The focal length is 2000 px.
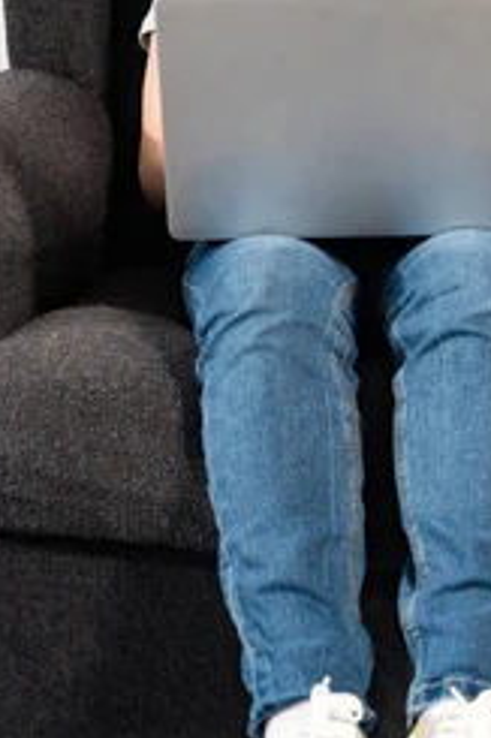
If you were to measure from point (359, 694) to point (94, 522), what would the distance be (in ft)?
0.81

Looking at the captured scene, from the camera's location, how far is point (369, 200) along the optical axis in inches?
59.7

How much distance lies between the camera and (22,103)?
6.11 ft

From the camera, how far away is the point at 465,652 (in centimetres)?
136

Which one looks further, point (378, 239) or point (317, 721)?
point (378, 239)

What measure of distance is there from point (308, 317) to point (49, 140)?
475 mm

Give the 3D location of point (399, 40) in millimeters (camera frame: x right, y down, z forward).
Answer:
(111, -237, 1430)

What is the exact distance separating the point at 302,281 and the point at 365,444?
0.43 feet

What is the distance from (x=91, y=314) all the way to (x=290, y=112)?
0.97 ft

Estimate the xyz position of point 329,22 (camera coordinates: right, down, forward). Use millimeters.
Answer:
(60, -249, 1425)

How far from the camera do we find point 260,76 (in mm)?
1447

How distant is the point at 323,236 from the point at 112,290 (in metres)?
0.31

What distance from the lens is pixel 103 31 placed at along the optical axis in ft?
6.76

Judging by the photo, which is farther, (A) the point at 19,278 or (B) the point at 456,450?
(A) the point at 19,278

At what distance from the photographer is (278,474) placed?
1.40 meters

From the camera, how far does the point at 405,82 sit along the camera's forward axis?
1443mm

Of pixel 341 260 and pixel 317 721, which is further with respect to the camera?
pixel 341 260

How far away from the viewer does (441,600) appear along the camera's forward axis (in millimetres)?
1380

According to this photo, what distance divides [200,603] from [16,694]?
16 cm

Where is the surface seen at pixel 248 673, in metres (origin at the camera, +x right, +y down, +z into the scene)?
(0.00, 0.21, 1.40)

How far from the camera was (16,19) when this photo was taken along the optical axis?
2.03m
